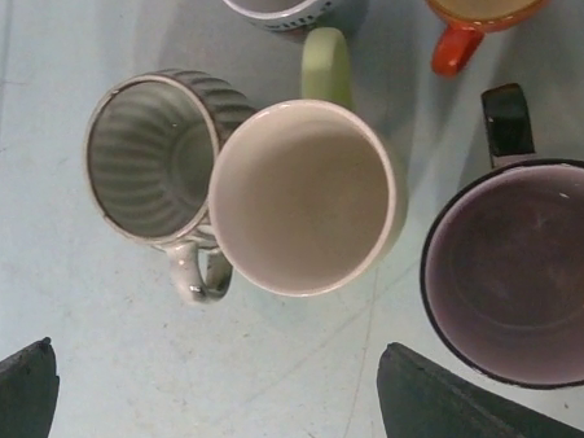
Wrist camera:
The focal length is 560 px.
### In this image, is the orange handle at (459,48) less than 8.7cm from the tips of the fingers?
no

